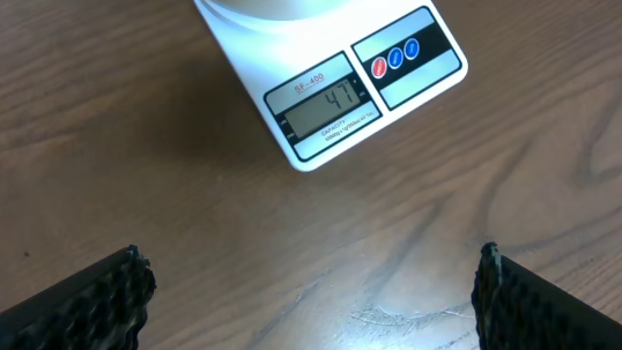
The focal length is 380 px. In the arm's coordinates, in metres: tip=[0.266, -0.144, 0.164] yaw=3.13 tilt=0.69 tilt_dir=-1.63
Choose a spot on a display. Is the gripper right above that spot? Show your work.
Display: at (338, 99)
Where the gripper would land: (303, 247)
Offset right in the image ~ 0.022 m
Offset up in the image ~ 0.103 m
Image right, in the arm's axes = (cos(yaw), sin(yaw)) = (cos(3.13), sin(3.13)) = (-1.000, 0.012)
Image up, in the arm's axes = (-sin(yaw), cos(yaw)) = (-0.012, -1.000)
Move = offset right * image right + offset up * image up = 0.022 * (-1.000, 0.012) + 0.103 * (-0.012, -1.000) = (-0.023, -0.103) m
New position = tip + move = (0.266, -0.144) + (-0.023, -0.103) = (0.243, -0.247) m
Length of the move = sqrt((-0.023)**2 + (-0.103)**2) = 0.106 m
Lined up (within 0.02 m)? 0.106 >= 0.02, so no
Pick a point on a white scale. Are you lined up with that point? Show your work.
White scale: at (340, 68)
Where the gripper would land: (303, 247)
Offset right in the image ~ 0.024 m
Offset up in the image ~ 0.125 m
Image right, in the arm's axes = (cos(yaw), sin(yaw)) = (cos(3.13), sin(3.13)) = (-1.000, 0.012)
Image up, in the arm's axes = (-sin(yaw), cos(yaw)) = (-0.012, -1.000)
Move = offset right * image right + offset up * image up = 0.024 * (-1.000, 0.012) + 0.125 * (-0.012, -1.000) = (-0.026, -0.125) m
New position = tip + move = (0.266, -0.144) + (-0.026, -0.125) = (0.240, -0.269) m
Length of the move = sqrt((-0.026)**2 + (-0.125)**2) = 0.128 m
Lined up (within 0.02 m)? 0.128 >= 0.02, so no
